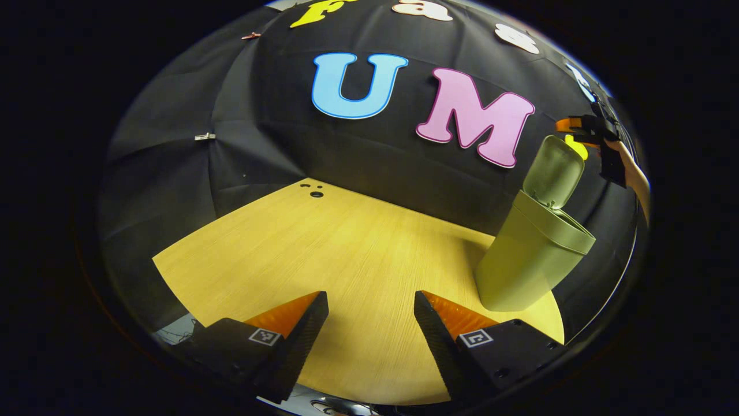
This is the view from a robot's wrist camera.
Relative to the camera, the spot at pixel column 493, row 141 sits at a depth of 45.8 cm.
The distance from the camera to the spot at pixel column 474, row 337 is 6.5 cm.
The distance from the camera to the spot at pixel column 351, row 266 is 41.6 cm.
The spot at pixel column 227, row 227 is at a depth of 41.2 cm.
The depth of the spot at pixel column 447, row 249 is 55.1 cm.
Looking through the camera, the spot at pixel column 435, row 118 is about 48.7 cm away.
